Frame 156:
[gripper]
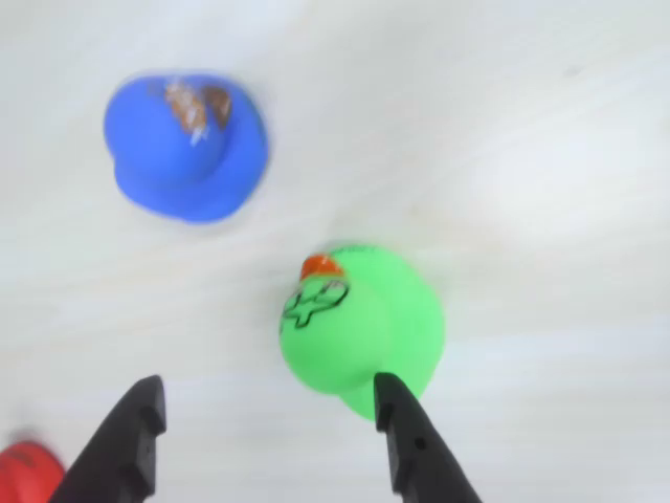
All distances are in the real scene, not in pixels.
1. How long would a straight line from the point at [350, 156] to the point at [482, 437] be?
I get 127 millimeters.
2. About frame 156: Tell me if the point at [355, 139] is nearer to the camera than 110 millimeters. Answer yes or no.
No.
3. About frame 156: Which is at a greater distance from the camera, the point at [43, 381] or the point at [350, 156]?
The point at [43, 381] lies farther out.
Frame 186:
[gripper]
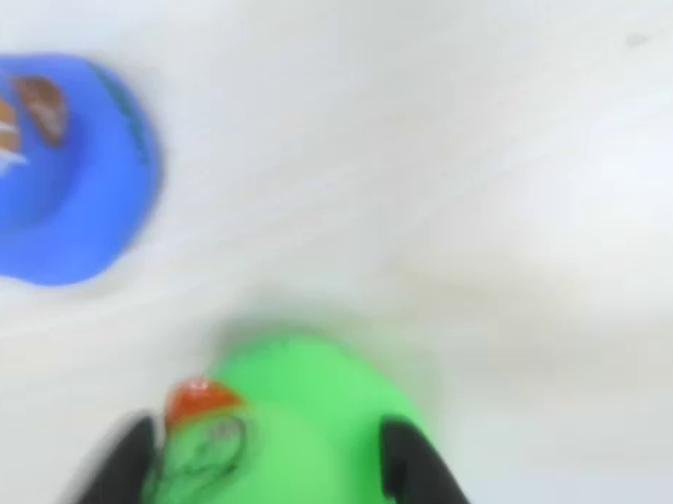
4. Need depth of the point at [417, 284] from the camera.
It's 127 millimeters away.
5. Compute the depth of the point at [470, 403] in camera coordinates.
That's 123 millimeters.
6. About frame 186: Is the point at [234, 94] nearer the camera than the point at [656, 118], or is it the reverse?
It looks like the point at [656, 118] is nearer.
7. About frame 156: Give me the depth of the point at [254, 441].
The point at [254, 441] sits about 175 millimeters away.
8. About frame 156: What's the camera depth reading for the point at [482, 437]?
Estimated at 147 millimeters.
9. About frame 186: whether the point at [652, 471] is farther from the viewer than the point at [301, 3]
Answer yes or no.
No.
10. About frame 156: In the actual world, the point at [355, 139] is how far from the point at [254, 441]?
About 146 millimeters, straight-line.
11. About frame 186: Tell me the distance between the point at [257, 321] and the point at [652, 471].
Close to 97 millimeters.
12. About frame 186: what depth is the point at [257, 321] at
135 millimeters from the camera.
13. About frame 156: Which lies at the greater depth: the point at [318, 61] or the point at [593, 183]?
The point at [318, 61] lies farther out.
